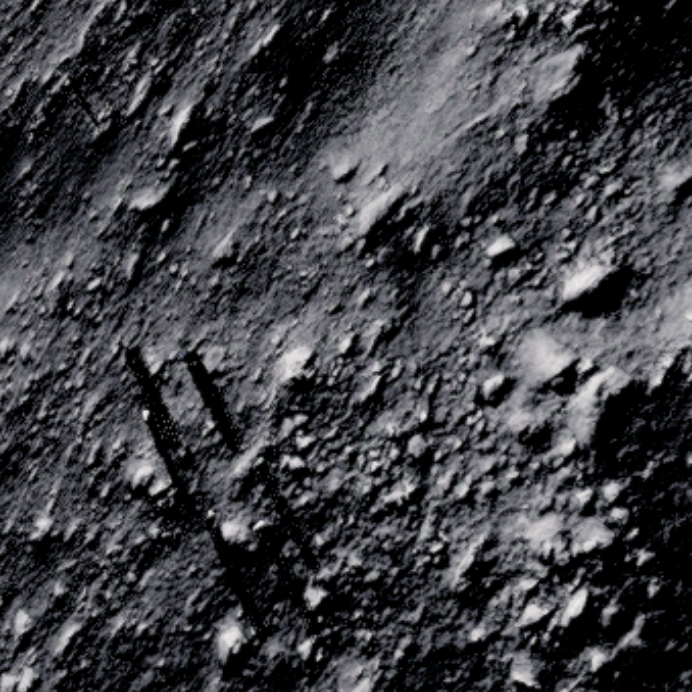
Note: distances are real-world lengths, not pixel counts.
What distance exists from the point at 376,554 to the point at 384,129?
3.02 feet

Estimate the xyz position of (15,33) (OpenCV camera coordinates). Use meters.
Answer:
(-1.58, -1.53, 3.36)

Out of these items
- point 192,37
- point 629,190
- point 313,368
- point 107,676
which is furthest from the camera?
point 192,37

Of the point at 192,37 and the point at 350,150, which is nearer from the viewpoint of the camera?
the point at 350,150

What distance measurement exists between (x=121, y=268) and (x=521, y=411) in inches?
55.1

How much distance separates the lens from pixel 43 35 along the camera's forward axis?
3.11 m

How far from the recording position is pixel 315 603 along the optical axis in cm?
122

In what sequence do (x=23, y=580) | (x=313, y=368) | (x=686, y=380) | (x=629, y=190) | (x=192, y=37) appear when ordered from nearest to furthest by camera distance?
1. (x=686, y=380)
2. (x=629, y=190)
3. (x=313, y=368)
4. (x=23, y=580)
5. (x=192, y=37)

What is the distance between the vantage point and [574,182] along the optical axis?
112cm

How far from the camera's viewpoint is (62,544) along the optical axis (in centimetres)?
178

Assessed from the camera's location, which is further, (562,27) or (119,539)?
(119,539)

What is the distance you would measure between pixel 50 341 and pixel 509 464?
5.34 ft

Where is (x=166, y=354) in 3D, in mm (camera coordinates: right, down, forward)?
(-444, 16, 1753)

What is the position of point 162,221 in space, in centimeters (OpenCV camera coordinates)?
(-52, -37, 197)

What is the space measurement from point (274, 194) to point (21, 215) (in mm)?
1403

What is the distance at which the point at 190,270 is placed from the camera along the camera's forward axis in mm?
1801

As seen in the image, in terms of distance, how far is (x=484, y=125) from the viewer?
50.9 inches

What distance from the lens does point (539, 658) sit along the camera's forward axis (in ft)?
3.05

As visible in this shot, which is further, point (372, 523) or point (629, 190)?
point (372, 523)

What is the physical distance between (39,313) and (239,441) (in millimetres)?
1138

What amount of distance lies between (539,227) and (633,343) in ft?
0.95

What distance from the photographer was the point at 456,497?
1.09 meters

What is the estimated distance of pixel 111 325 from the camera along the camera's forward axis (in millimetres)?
1967
